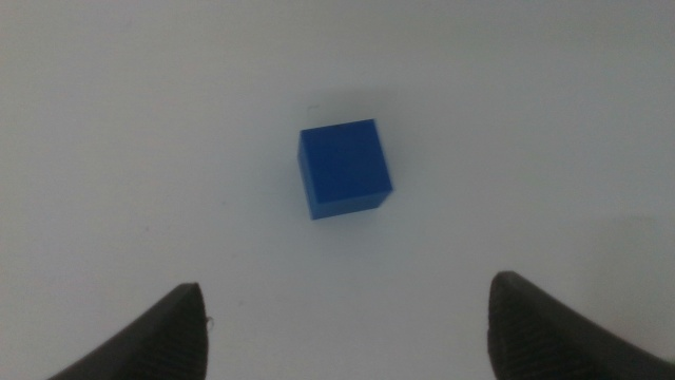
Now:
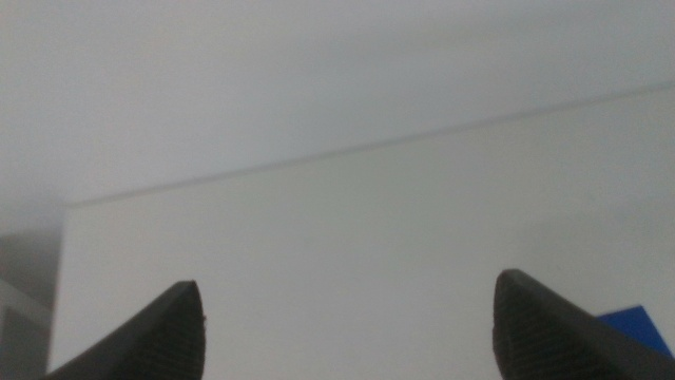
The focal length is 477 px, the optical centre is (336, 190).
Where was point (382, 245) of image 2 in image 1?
[422, 145]
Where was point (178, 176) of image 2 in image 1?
out of view
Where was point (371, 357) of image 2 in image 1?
[385, 301]
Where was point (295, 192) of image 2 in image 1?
[308, 36]
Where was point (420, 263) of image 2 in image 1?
[470, 182]
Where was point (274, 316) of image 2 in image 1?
[254, 217]
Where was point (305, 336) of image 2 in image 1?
[296, 255]
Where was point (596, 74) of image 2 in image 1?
out of view
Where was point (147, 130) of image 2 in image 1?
out of view
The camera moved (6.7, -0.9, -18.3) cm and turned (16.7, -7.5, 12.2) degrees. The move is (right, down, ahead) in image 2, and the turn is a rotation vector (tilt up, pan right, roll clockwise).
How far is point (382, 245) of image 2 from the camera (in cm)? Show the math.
In image 1: (422, 145)
Lens distortion: small
Corrected for the turn = (422, 145) rotated by (-16.7, 7.5, -12.2) degrees = (493, 260)
Parallax in x = 493 - 382 = 111 px
Pixels from centre = 493 - 336 = 157 px
Depth = (focal length * move right - pixels from centre * move ahead) / parallax = (477 * 6.7 - 157 * (-18.3)) / 111 = (3195.9 - (-2873.1)) / 111 = 6069 / 111 = 54.7 cm
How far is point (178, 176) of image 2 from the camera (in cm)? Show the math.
In image 1: out of view, so can't triangulate
Estimated depth ~ 59.4 cm
